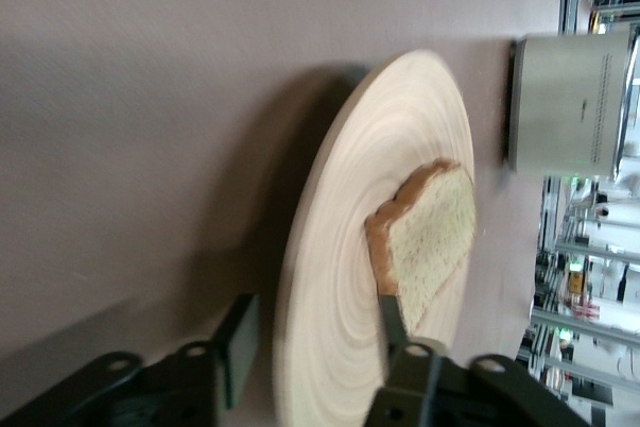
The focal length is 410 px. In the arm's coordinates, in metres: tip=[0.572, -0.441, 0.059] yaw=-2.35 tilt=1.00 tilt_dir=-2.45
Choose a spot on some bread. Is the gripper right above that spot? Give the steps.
Bread: pixel (420, 233)
Going straight down, the gripper lands at: (294, 324)
Gap right in the picture ≈ 0.149 m
Gap up in the picture ≈ -0.002 m
Picture right, in the arm's axes = (cos(yaw), sin(yaw)) = (cos(-2.35), sin(-2.35)) = (-0.703, -0.711)
Picture up, in the arm's axes = (-sin(yaw), cos(yaw)) = (0.711, -0.703)
Move = gap right × picture right + gap up × picture up = 0.149 × (-0.703, -0.711) + (-0.002) × (0.711, -0.703) = (-0.106, -0.105) m
New position = tip + move = (0.572, -0.441) + (-0.106, -0.105) = (0.466, -0.546) m
Distance to move = √((-0.106)² + (-0.105)²) = 0.149 m
Lined up (within 0.02 m)? 0.149 ≥ 0.02, so no
